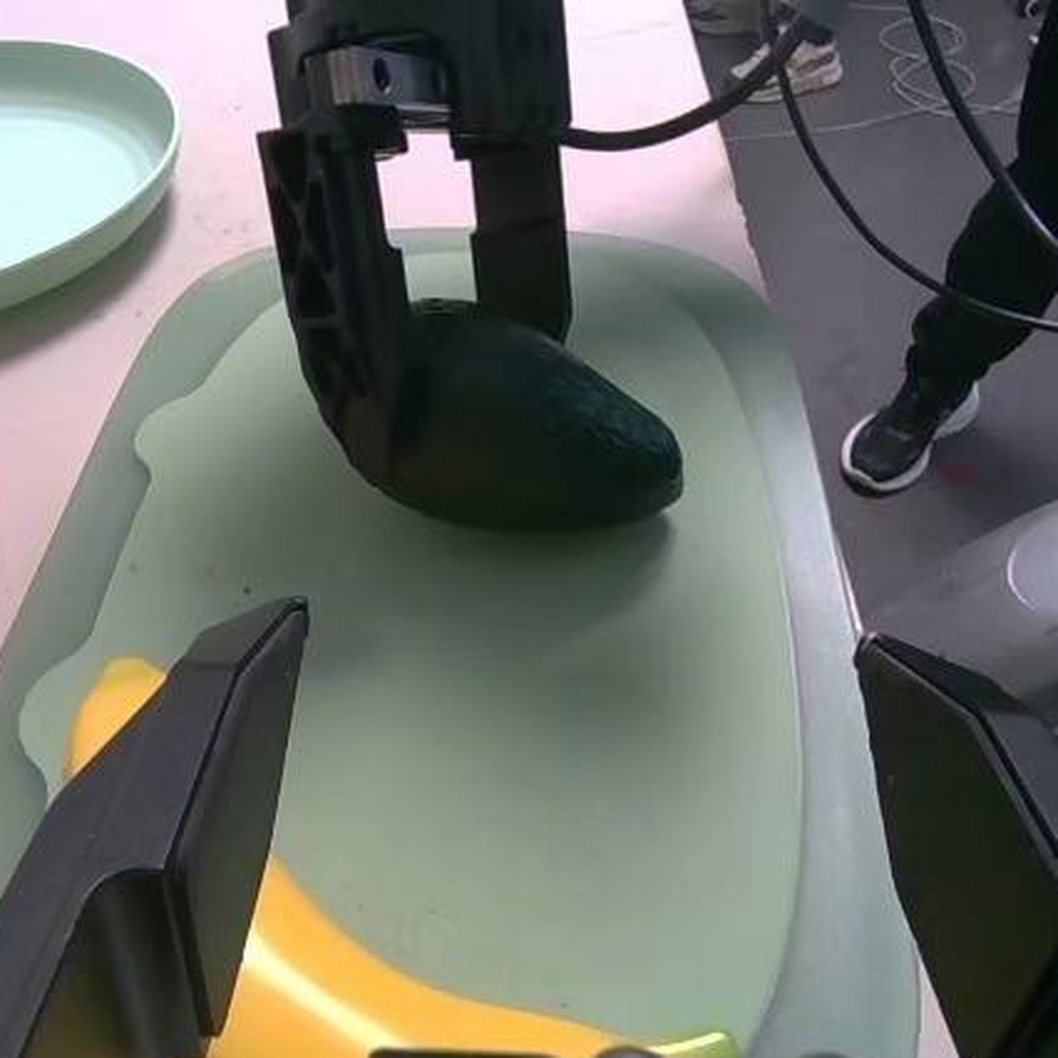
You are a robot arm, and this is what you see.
<question>is the avocado down or up from the curved yellow toy banana in the photo? one word answer
Options: up | down</question>
<answer>up</answer>
<question>Is the avocado narrow enough to grasp if the fingers open to 0.8 inches?
Options: No | Yes</question>
<answer>No</answer>
<question>To get to the curved yellow toy banana in this view, which way must the avocado slide, left or right?
Options: right | left</question>
<answer>left</answer>
